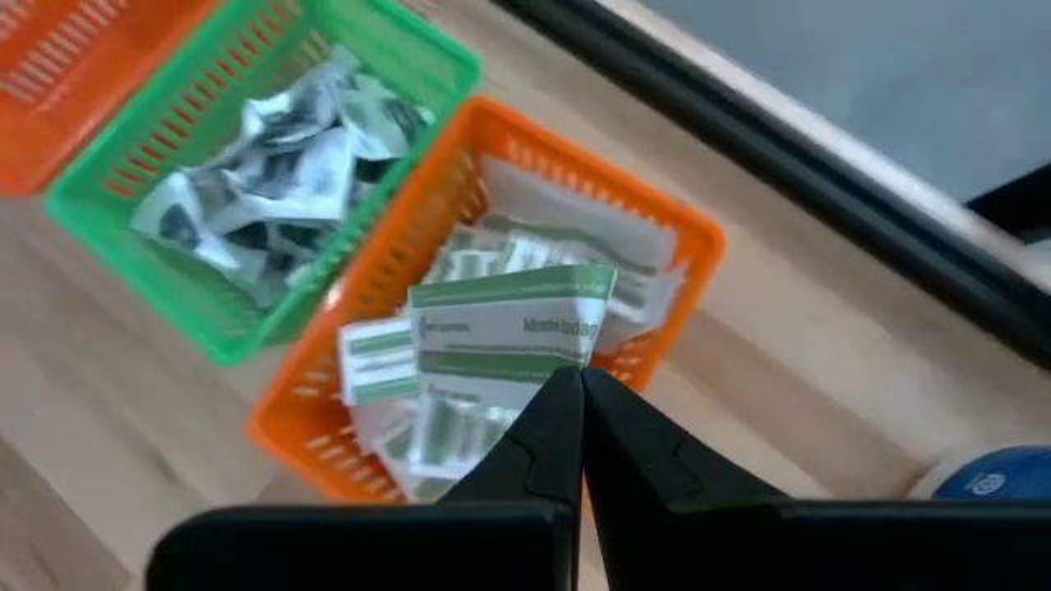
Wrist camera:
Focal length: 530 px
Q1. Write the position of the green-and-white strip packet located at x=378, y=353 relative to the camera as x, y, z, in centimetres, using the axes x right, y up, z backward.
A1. (-5.7, -2.2, -19.5)

